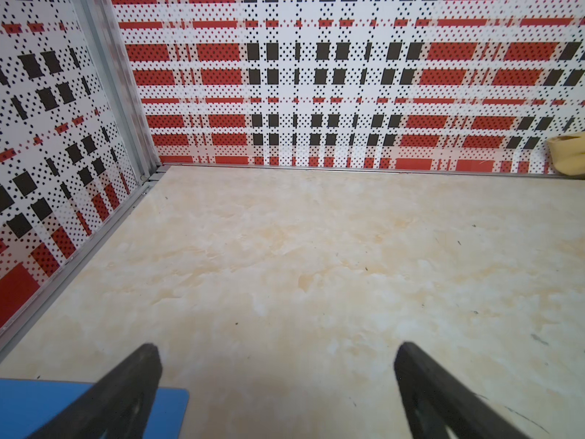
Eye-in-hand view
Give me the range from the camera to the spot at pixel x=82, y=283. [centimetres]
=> Around 24.6 cm.
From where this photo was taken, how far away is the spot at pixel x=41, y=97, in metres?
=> Depth: 0.282 m.
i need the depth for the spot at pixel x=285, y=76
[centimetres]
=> The depth is 41.1 cm.
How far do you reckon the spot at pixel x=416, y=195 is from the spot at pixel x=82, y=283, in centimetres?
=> 45.1 cm
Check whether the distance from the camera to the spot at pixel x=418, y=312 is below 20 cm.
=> No.
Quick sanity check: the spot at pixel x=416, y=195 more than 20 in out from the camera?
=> No.
